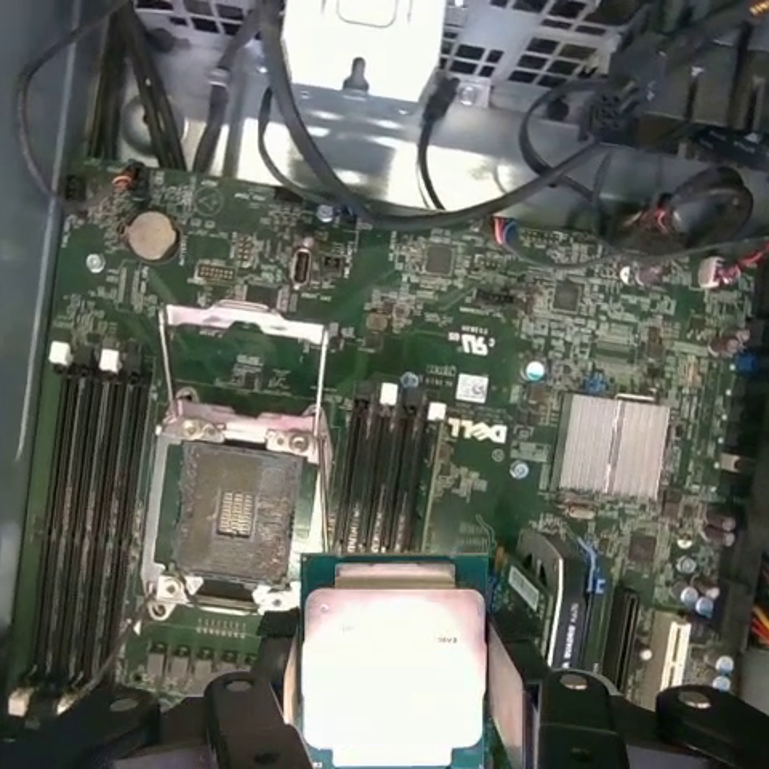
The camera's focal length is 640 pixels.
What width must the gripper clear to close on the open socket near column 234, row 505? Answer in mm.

~77 mm

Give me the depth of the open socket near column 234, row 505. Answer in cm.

~27.7 cm

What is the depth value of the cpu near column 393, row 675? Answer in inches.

~5.6 in

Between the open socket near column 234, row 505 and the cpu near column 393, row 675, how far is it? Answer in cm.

~15.0 cm

